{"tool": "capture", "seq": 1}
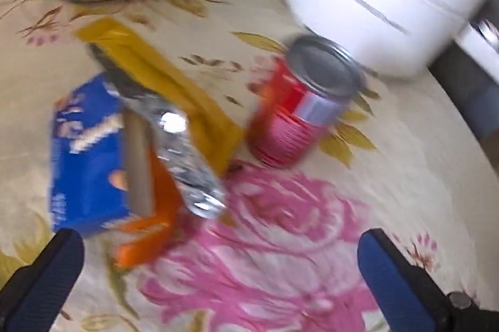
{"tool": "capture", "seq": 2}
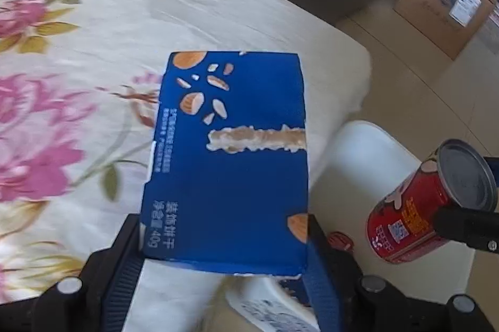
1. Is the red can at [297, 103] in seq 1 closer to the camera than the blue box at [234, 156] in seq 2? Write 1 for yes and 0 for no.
0
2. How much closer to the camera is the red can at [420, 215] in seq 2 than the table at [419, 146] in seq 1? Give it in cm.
13.6 centimeters.
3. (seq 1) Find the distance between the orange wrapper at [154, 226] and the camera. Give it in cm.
16.9 centimeters.
